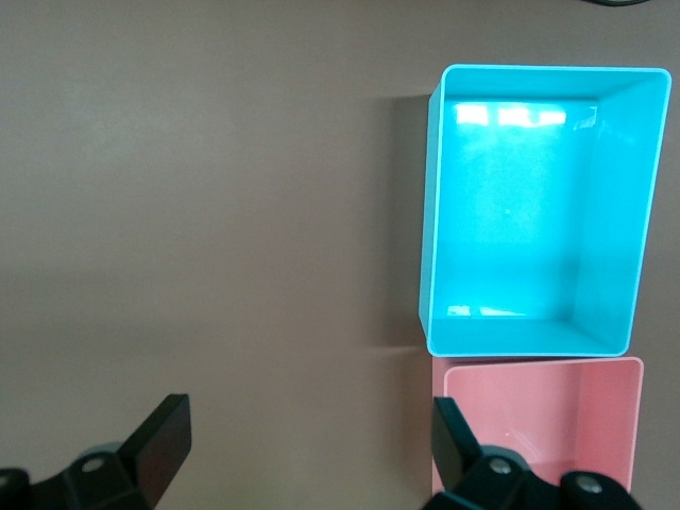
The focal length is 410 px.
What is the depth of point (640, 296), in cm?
56.8
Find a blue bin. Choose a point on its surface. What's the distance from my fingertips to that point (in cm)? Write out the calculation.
Where the fingertips would meet: at (315, 406), depth ~ 16.4 cm
Blue bin: at (544, 153), depth ~ 53.3 cm
Forward = object depth - fingertip depth = 53.3 - 16.4 = 36.9 cm
Right of the fingertips ~ 27.4 cm
Down from the fingertips ~ -19.4 cm
Straight-line distance = sqrt(forward**2 + right**2 + down**2) = sqrt(36.9**2 + 27.4**2 + (-19.4)**2) = 49.9 cm
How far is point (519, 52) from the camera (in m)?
0.501
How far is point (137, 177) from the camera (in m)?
0.519
